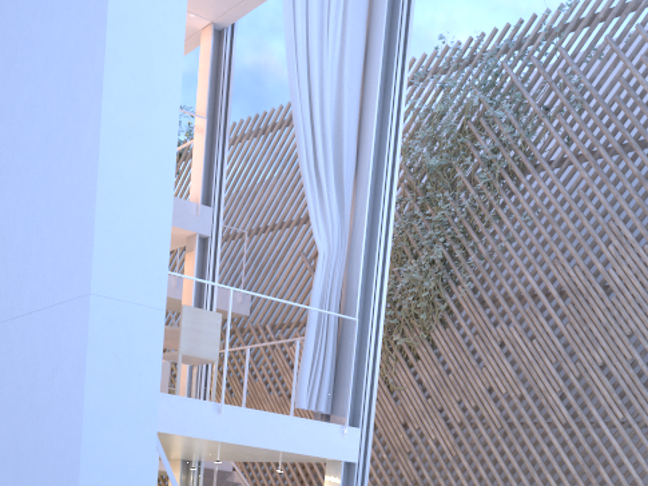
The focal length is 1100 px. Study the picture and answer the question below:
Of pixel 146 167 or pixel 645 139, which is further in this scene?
pixel 645 139

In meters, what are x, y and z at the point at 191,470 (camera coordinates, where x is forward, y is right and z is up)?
(6.93, -0.84, -1.33)

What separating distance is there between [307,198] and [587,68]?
250 cm

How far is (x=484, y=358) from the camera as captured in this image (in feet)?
23.9

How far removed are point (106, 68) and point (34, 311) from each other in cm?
67

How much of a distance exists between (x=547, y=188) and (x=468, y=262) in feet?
2.12

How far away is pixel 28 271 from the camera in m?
3.30

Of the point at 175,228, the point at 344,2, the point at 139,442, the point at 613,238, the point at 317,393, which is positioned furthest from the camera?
the point at 175,228

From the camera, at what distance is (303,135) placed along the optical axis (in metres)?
5.63

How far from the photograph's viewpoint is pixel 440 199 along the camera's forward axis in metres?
8.02

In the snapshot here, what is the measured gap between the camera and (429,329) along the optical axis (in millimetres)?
7774

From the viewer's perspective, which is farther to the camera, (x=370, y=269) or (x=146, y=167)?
(x=370, y=269)

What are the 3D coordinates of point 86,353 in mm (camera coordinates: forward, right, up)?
(2832, -576, -259)

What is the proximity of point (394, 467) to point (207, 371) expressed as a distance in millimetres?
1557

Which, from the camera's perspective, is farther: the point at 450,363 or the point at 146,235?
the point at 450,363

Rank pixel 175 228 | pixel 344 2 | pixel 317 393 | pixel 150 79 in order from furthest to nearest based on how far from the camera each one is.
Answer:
pixel 175 228 > pixel 344 2 > pixel 317 393 > pixel 150 79

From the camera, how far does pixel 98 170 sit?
293cm

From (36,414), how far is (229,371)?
667 centimetres

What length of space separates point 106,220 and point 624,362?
418 cm

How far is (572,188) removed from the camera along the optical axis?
716cm

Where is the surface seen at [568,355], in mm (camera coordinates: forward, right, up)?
(6755, 1443, -606)

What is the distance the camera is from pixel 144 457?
2.85m

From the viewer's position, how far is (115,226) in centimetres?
293
